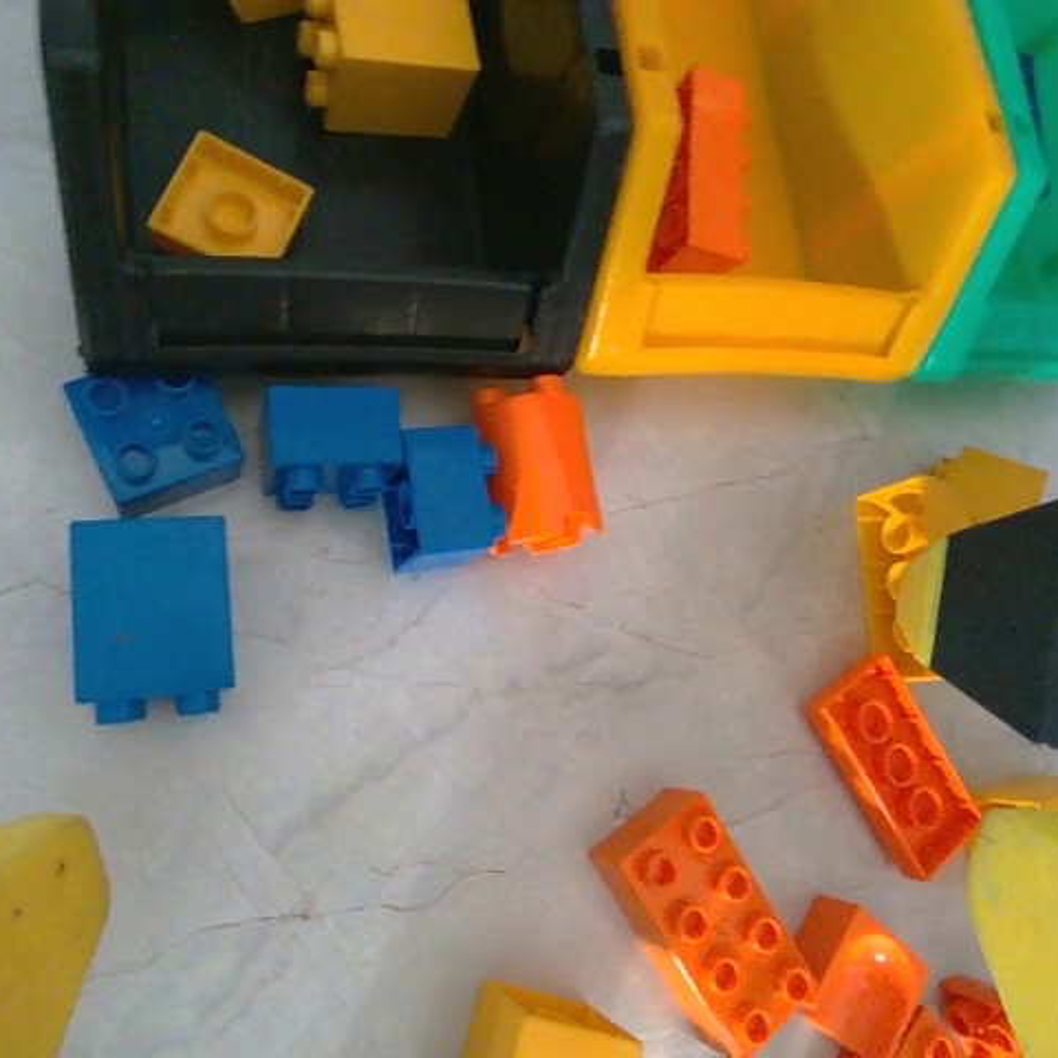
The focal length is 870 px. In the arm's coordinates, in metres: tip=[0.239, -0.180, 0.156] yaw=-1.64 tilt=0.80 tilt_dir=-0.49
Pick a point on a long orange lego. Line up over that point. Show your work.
Long orange lego: at (543, 483)
Spot straight below the gripper: (316, 806)
Offset right in the picture ≈ 0.049 m
Offset up in the picture ≈ 0.081 m
Picture right, in the arm's axes = (cos(yaw), sin(yaw)) = (cos(-1.64), sin(-1.64)) = (-0.069, -0.998)
Picture up, in the arm's axes = (-sin(yaw), cos(yaw)) = (0.998, -0.069)
Move = offset right × picture right + offset up × picture up = 0.049 × (-0.069, -0.998) + 0.081 × (0.998, -0.069) = (0.077, -0.054) m
Target = tip + move = (0.239, -0.180) + (0.077, -0.054) = (0.316, -0.234) m
Length of the move = √(0.077² + (-0.054)²) = 0.094 m
Lined up to begin with (within 0.02 m)? 0.094 ≥ 0.02, so no
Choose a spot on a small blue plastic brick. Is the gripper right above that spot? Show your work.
Small blue plastic brick: at (150, 583)
Spot straight below the gripper: (316, 806)
Offset right in the picture ≈ -0.042 m
Offset up in the picture ≈ 0.047 m
Picture right, in the arm's axes = (cos(yaw), sin(yaw)) = (cos(-1.64), sin(-1.64)) = (-0.069, -0.998)
Picture up, in the arm's axes = (-sin(yaw), cos(yaw)) = (0.998, -0.069)
Move = offset right × picture right + offset up × picture up = -0.042 × (-0.069, -0.998) + 0.047 × (0.998, -0.069) = (0.050, 0.039) m
Target = tip + move = (0.239, -0.180) + (0.050, 0.039) = (0.289, -0.141) m
Length of the move = √(0.050² + 0.039²) = 0.063 m
Lined up (within 0.02 m)? 0.063 ≥ 0.02, so no
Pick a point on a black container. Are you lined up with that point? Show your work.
Black container: at (523, 188)
Spot straight below the gripper: (316, 806)
Offset right in the picture ≈ 0.040 m
Offset up in the picture ≈ 0.161 m
Picture right, in the arm's axes = (cos(yaw), sin(yaw)) = (cos(-1.64), sin(-1.64)) = (-0.069, -0.998)
Picture up, in the arm's axes = (-sin(yaw), cos(yaw)) = (0.998, -0.069)
Move = offset right × picture right + offset up × picture up = 0.040 × (-0.069, -0.998) + 0.161 × (0.998, -0.069) = (0.158, -0.051) m
Target = tip + move = (0.239, -0.180) + (0.158, -0.051) = (0.397, -0.231) m
Length of the move = √(0.158² + (-0.051)²) = 0.166 m
Lined up (within 0.02 m)? 0.166 ≥ 0.02, so no
